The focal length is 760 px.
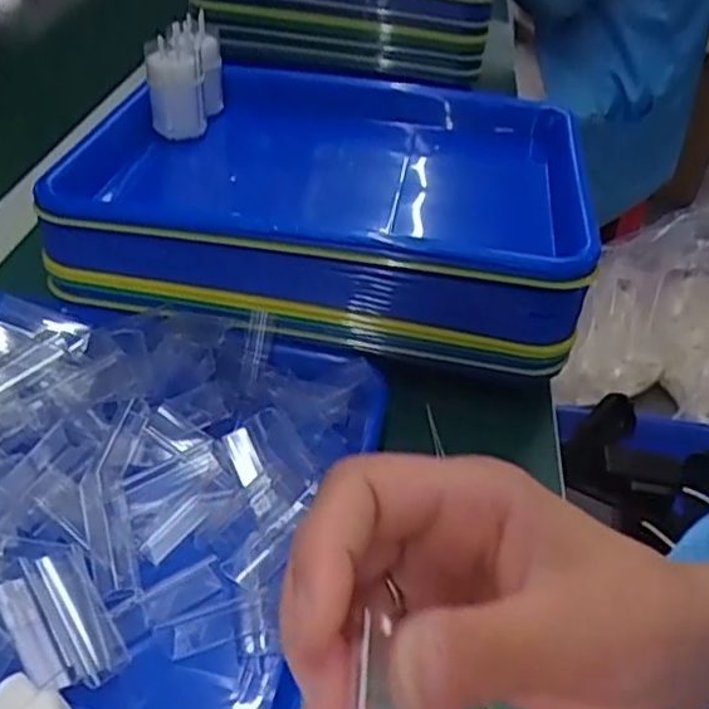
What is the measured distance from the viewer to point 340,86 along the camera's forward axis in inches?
24.18

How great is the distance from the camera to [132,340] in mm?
448

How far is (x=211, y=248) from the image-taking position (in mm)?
438

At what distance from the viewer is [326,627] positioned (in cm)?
17.2

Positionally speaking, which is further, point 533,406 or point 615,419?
point 615,419

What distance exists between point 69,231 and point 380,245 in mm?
185

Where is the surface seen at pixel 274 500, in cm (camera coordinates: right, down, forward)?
(-3.9, 7.2, 37.4)

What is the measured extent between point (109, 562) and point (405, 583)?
0.179 metres

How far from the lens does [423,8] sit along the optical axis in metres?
0.869

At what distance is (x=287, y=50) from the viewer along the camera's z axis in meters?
0.911

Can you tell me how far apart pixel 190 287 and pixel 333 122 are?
8.74 inches

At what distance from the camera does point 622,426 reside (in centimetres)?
78.9

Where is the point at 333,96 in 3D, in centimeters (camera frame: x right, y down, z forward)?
(-1.6, -20.6, 61.2)

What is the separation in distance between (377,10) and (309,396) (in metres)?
0.579

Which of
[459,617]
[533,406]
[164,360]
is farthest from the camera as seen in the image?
[533,406]

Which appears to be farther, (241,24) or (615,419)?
(241,24)

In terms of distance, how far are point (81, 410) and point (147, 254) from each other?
0.102 metres

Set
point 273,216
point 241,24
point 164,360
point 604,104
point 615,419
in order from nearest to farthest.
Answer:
point 164,360, point 273,216, point 615,419, point 241,24, point 604,104

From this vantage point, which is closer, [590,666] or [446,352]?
[590,666]

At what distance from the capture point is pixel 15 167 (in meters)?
0.708

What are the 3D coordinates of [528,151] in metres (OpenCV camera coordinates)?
(0.135, -0.157, 0.591)

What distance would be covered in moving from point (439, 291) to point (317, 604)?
281mm

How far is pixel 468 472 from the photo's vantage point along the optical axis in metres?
0.201
